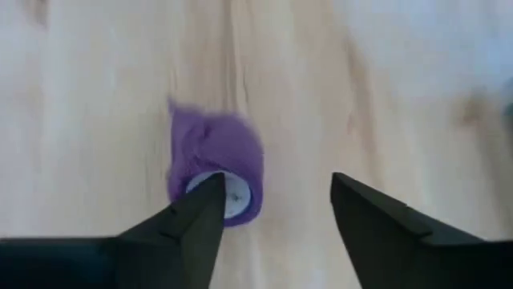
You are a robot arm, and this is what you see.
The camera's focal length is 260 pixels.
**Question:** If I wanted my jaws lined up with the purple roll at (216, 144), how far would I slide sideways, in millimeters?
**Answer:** Left by 28mm.

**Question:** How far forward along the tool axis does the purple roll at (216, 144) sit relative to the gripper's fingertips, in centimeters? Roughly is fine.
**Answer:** 1cm.

